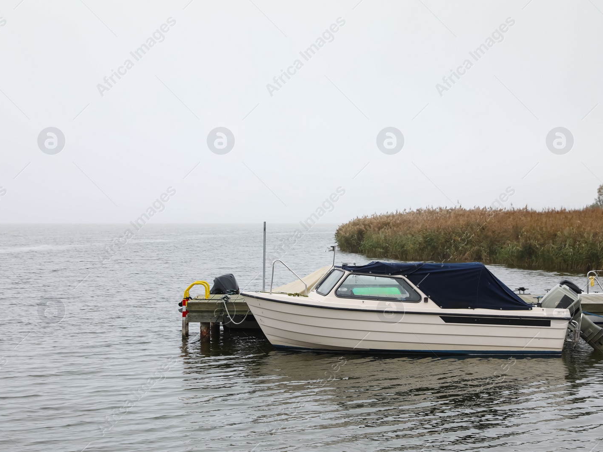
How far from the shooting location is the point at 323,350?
11574mm

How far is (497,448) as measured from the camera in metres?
6.98

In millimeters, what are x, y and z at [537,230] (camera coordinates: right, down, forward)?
(11717, 235, 26559)

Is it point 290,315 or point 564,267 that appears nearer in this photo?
point 290,315

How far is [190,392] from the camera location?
369 inches

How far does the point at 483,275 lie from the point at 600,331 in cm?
320

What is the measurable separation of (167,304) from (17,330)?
5677 mm

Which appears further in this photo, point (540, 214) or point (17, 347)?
point (540, 214)

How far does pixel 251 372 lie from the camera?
34.5 feet

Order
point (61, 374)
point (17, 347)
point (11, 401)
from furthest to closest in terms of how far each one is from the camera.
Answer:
point (17, 347) → point (61, 374) → point (11, 401)

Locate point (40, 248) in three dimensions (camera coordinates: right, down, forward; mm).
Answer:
(-32862, 2782, 67777)

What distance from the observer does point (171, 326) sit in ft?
51.0

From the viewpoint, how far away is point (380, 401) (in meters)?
8.73

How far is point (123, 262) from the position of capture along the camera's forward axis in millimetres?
41617

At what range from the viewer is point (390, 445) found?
708cm

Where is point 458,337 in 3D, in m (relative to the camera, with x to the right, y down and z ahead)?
(3.21, 2.29, 10.92)

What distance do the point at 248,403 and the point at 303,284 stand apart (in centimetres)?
486

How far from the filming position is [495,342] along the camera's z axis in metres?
11.0

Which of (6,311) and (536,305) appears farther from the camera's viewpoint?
(6,311)

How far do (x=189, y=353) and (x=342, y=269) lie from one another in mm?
4028

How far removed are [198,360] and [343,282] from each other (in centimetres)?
356

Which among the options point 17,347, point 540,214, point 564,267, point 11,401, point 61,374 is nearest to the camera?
point 11,401

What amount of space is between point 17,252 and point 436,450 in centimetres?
6020
